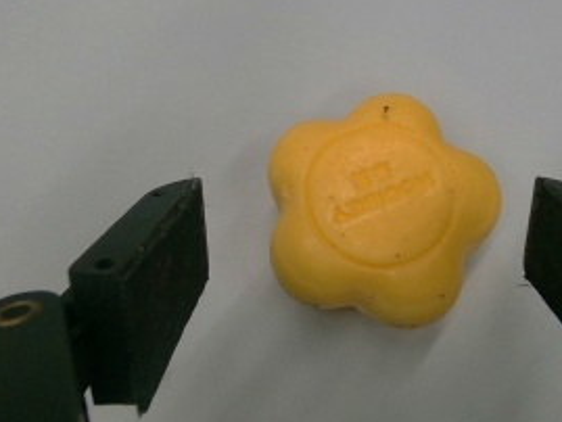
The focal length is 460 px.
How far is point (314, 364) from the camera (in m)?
0.134
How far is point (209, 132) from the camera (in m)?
0.162
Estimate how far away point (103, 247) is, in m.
0.072
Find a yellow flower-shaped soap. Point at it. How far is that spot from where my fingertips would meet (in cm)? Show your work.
Where the fingertips would meet: pixel (358, 210), depth ≈ 11.4 cm
Yellow flower-shaped soap: pixel (389, 197), depth ≈ 11.5 cm
Forward = object depth - fingertip depth = 11.5 - 11.4 = 0.1 cm
Right of the fingertips ≈ 0.8 cm
Down from the fingertips ≈ -0.3 cm
Straight-line distance = √(forward² + right² + down²) = √(0.1² + 0.8² + (-0.3)²) = 0.9 cm
